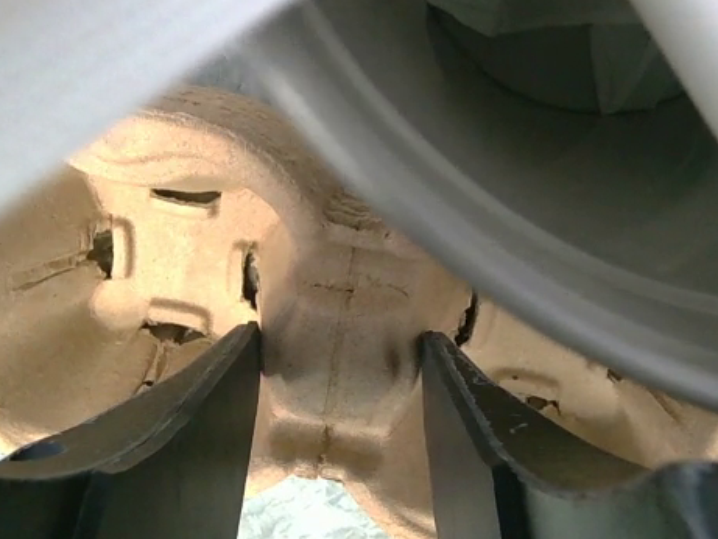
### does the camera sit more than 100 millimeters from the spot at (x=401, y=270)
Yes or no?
yes

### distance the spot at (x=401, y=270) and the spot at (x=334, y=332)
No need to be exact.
21 millimeters

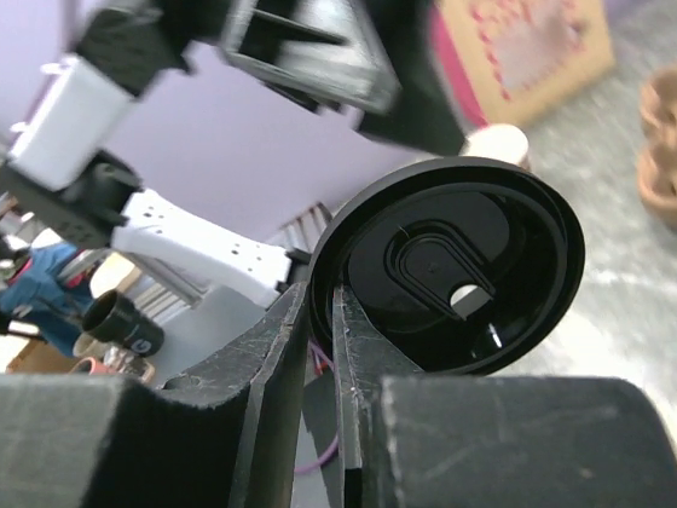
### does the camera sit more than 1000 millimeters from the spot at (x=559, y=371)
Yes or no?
no

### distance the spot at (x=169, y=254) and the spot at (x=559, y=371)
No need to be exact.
439 millimeters

